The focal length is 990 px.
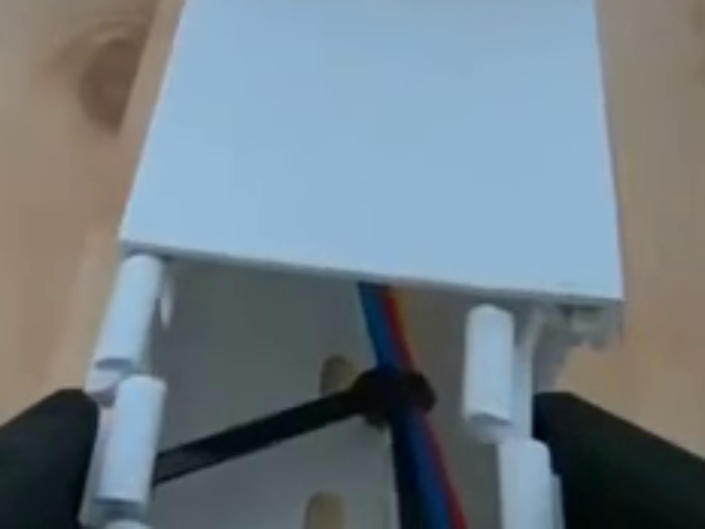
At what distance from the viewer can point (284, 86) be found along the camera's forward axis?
11.6 centimetres

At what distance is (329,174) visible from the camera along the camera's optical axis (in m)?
0.109

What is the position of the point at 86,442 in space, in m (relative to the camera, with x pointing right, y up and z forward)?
(-0.025, -0.017, 0.091)

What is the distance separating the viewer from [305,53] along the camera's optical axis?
120 mm

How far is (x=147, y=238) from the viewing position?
10.0cm

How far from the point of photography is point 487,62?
0.403 ft

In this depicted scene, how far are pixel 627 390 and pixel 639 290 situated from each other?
0.021 meters

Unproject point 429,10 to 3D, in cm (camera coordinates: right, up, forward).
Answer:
(0.9, 3.3, 12.9)

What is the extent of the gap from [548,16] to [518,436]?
59mm

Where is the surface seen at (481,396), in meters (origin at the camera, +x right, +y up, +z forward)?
(0.012, -0.013, 0.096)

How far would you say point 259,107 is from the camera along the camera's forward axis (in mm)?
114

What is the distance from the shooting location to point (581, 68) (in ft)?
0.403

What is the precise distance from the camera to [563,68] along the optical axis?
0.123 metres

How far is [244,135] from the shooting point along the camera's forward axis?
0.363 feet

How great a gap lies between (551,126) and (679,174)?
9.0 cm
